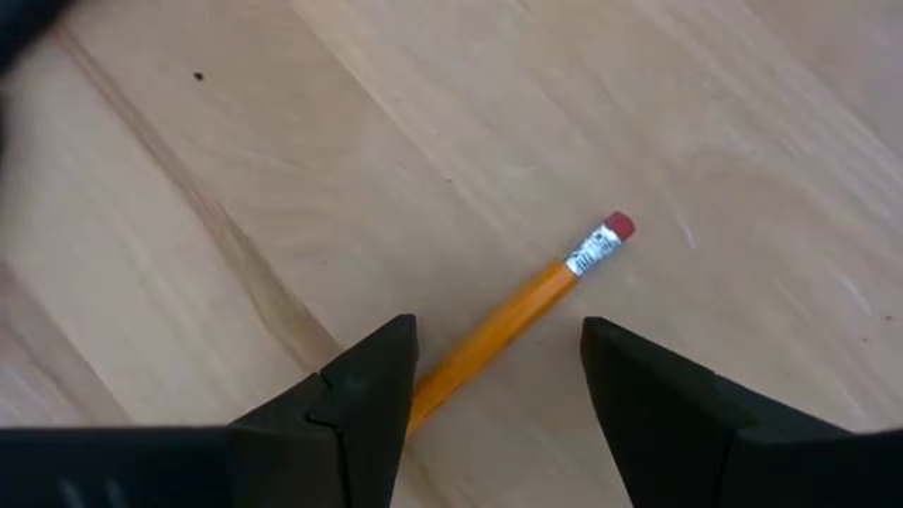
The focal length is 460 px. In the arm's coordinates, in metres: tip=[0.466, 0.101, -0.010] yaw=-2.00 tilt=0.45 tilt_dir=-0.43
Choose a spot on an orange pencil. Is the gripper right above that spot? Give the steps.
Orange pencil: pixel (525, 308)
Where the gripper would land: (497, 332)
Error right in the picture ≈ 0.006 m
Error up in the picture ≈ 0.006 m
Picture right, in the arm's axes = (cos(yaw), sin(yaw)) = (cos(-2.00), sin(-2.00)) = (-0.416, -0.909)
Picture up, in the arm's axes = (-sin(yaw), cos(yaw)) = (0.909, -0.416)
Move = error right · picture right + error up · picture up = 0.006 · (-0.416, -0.909) + 0.006 · (0.909, -0.416) = (0.003, -0.008) m
New position = tip + move = (0.466, 0.101) + (0.003, -0.008) = (0.469, 0.093) m
Distance to move = √(0.003² + (-0.008)²) = 0.009 m
Lined up (within 0.02 m)? 0.009 < 0.02, so yes
